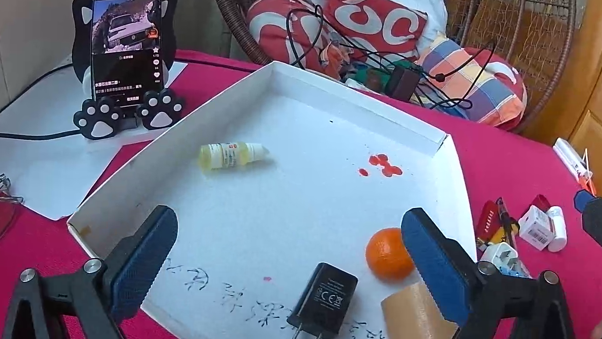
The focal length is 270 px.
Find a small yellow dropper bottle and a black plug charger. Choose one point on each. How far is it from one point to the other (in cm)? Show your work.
Small yellow dropper bottle: at (231, 156), depth: about 21.3 cm
Black plug charger: at (324, 302), depth: about 13.3 cm
Offset in the image plane: about 10.3 cm
Depth offset = 21.3 - 13.3 = 8.0 cm
Straight-line distance = sqrt(offset in the image plane^2 + depth offset^2) = sqrt(10.3^2 + 8.0^2) = 13.0 cm
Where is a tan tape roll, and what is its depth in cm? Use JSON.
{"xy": [416, 326], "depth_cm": 11.0}
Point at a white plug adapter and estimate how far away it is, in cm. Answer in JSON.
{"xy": [501, 256], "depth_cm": 16.9}
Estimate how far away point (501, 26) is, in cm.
64.4
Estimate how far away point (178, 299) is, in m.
0.131
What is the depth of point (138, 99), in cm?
22.1
